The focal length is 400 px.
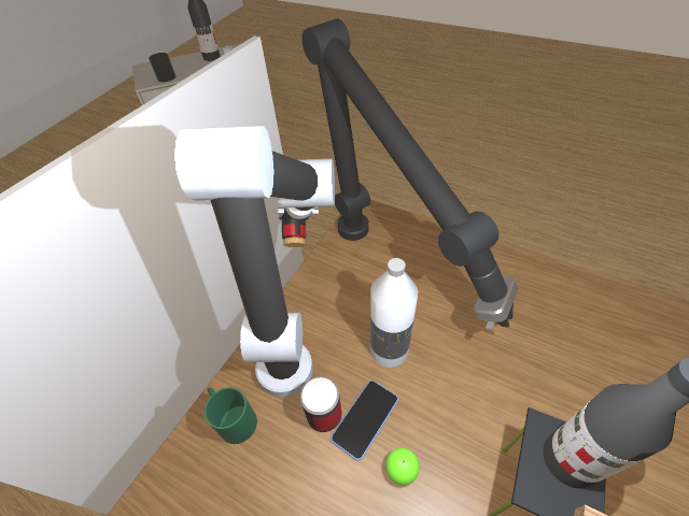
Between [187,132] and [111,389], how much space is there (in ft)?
2.657

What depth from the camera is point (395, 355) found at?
84.9 cm

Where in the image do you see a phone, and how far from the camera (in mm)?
(364, 420), 812 mm

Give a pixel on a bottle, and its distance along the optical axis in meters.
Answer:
[617, 429], 0.432 meters

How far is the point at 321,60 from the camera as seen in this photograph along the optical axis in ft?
2.675

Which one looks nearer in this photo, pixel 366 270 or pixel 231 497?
pixel 231 497

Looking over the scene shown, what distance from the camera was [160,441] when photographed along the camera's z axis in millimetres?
1274

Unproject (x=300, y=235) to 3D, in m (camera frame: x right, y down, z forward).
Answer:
(-0.112, -0.057, 1.021)

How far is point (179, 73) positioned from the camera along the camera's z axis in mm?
1940

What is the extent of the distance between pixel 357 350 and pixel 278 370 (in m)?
0.200

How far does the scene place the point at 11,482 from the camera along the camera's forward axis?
84.9 centimetres

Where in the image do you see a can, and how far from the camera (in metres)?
(321, 403), 0.737 metres

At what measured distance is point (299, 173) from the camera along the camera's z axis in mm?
677

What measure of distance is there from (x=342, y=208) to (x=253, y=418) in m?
0.562

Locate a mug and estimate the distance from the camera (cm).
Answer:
(228, 413), 83.9 cm

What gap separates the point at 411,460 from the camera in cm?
71.9

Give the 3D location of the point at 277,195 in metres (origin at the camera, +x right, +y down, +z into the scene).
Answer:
(-0.110, -0.103, 0.652)

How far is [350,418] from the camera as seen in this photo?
2.678 ft

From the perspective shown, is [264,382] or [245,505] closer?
[245,505]

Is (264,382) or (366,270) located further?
(366,270)

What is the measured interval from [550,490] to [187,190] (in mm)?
650
